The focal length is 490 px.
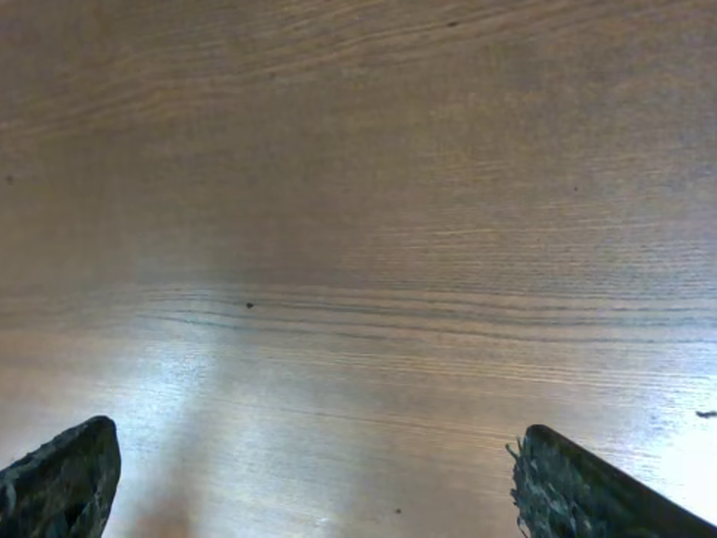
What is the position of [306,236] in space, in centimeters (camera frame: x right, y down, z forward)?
(-3.6, -2.2, 32.9)

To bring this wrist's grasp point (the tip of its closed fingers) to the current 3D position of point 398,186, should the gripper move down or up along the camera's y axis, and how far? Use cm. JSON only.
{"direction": "up", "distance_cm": 8.5}

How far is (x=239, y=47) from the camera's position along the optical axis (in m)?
0.304

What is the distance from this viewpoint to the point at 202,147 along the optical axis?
33.5cm

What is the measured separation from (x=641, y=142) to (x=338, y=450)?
0.287 m

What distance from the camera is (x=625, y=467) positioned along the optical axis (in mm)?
305

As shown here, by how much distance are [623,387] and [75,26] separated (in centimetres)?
44.1

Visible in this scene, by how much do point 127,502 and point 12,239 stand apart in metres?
0.297

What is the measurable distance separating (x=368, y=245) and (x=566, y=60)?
5.85 inches

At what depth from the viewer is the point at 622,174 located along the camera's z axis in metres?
0.257

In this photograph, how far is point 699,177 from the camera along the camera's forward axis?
0.247 metres

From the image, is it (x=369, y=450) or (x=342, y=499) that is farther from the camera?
(x=342, y=499)

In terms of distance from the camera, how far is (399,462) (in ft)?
1.184

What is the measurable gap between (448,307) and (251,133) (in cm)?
17.2

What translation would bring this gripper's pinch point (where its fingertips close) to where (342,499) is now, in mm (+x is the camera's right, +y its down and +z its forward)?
(-6, 152, 297)

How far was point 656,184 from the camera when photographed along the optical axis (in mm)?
254

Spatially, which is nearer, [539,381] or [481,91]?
[481,91]

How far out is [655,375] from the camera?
0.283m

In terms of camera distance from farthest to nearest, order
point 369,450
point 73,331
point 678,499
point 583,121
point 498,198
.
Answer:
1. point 73,331
2. point 369,450
3. point 678,499
4. point 498,198
5. point 583,121

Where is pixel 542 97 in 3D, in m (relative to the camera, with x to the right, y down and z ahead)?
(0.095, -0.089, 0.258)

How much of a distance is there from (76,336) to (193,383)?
0.137 m

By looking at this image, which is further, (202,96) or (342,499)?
(342,499)

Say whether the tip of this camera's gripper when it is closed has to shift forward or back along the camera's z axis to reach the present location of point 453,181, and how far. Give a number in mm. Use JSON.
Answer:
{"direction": "forward", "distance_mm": 191}

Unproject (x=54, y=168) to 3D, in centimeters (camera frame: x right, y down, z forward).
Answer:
(-25.6, -8.5, 38.9)

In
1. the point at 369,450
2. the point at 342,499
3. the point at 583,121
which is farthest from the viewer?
the point at 342,499

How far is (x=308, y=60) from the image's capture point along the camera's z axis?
0.292 m

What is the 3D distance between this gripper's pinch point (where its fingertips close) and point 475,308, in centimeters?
22.5
